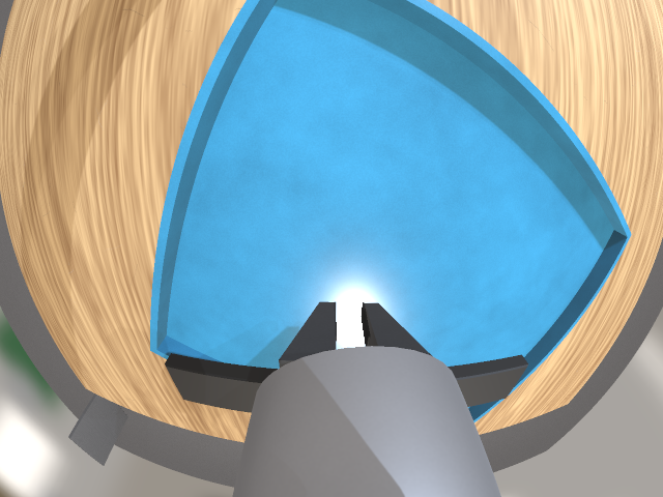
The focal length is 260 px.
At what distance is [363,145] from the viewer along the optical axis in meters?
0.113

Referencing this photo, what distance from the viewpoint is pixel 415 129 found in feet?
0.359

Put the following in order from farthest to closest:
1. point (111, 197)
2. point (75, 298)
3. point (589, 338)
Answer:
point (589, 338) > point (75, 298) > point (111, 197)

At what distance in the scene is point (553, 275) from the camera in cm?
14.3

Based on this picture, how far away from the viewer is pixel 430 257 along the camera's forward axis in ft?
0.447

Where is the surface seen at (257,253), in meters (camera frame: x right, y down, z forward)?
(-0.039, 0.002, 0.135)

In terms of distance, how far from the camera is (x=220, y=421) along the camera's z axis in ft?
0.725

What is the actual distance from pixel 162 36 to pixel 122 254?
139 mm

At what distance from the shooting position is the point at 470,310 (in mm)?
152

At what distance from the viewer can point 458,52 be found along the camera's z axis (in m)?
0.092

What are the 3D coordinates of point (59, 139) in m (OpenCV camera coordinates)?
(-0.195, -0.078, 0.103)

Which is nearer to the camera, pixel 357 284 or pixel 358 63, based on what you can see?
pixel 358 63

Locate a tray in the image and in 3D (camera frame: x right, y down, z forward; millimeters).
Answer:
[376, 193], at (22, -26, 122)

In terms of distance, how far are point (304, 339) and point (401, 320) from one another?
91mm

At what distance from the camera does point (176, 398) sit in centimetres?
20.7

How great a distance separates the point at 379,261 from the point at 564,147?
0.134 metres

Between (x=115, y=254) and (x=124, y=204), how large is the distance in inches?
1.62

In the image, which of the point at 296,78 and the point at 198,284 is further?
the point at 198,284
